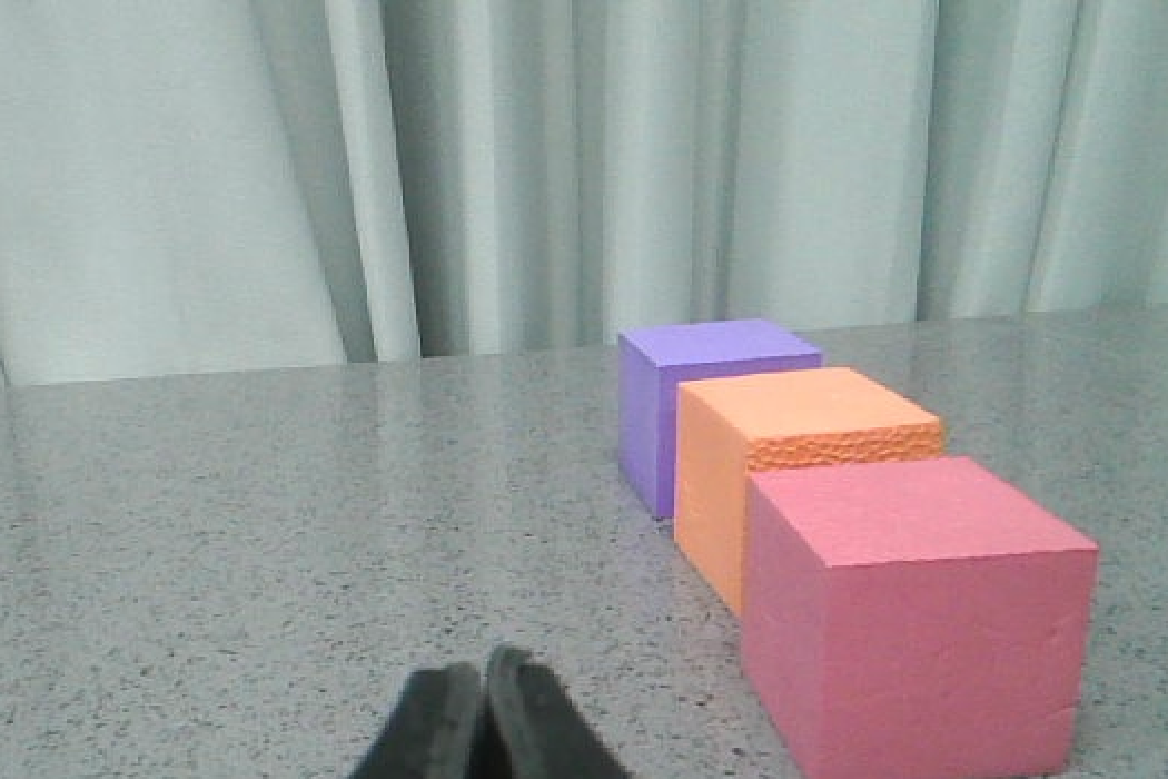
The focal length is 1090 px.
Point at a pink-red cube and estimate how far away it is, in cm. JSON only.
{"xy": [919, 622], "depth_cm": 24.1}
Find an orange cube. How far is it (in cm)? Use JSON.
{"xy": [793, 457], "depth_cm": 31.4}
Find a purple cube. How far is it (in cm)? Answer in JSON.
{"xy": [650, 419], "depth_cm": 40.9}
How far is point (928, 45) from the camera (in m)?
0.620
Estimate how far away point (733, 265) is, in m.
0.699
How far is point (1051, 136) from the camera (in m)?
0.653
